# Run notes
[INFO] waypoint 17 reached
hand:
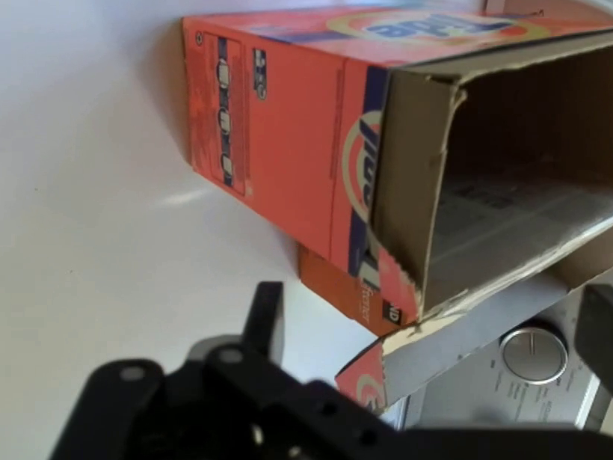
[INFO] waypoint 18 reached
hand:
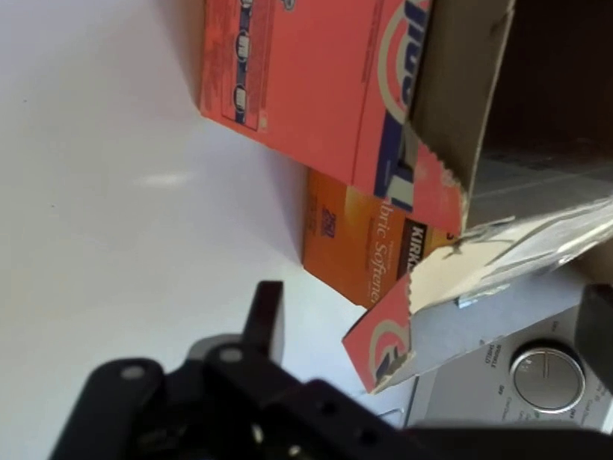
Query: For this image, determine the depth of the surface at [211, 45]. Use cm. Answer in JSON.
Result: {"estimate_cm": 33}
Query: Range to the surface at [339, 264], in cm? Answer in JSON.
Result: {"estimate_cm": 40}
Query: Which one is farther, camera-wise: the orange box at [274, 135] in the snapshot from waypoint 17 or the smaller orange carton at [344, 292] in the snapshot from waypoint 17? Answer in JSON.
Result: {"estimate": "smaller orange carton"}
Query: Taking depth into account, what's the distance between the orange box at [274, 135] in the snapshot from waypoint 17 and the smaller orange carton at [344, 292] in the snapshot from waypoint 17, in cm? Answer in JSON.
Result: {"estimate_cm": 17}
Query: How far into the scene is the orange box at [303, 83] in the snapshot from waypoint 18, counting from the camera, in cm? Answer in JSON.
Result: {"estimate_cm": 26}
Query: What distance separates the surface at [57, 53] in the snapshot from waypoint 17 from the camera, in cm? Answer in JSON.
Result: {"estimate_cm": 31}
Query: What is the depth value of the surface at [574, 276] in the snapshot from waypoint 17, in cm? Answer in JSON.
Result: {"estimate_cm": 40}
